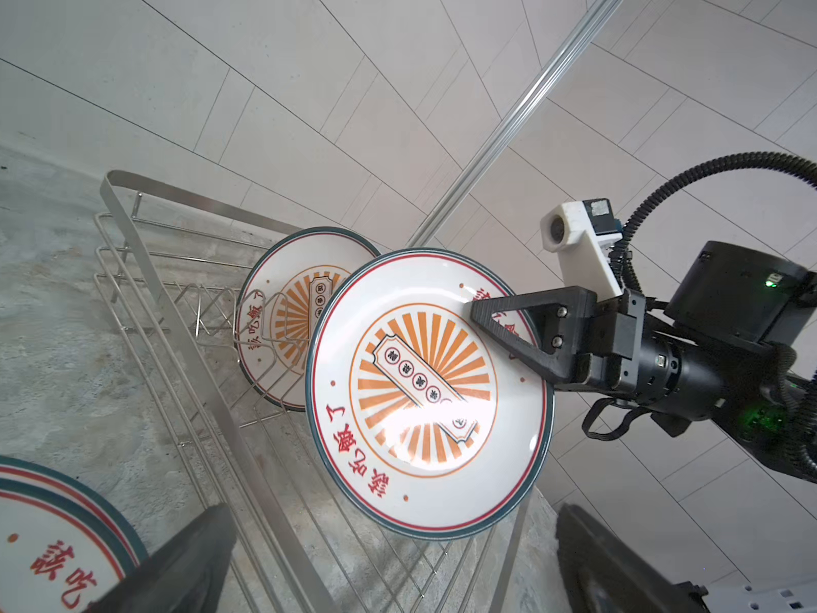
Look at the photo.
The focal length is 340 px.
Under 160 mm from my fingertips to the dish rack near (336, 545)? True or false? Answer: False.
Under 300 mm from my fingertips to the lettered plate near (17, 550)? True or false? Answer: True.
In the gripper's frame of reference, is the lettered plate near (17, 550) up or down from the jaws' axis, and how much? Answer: Down: 72 mm.
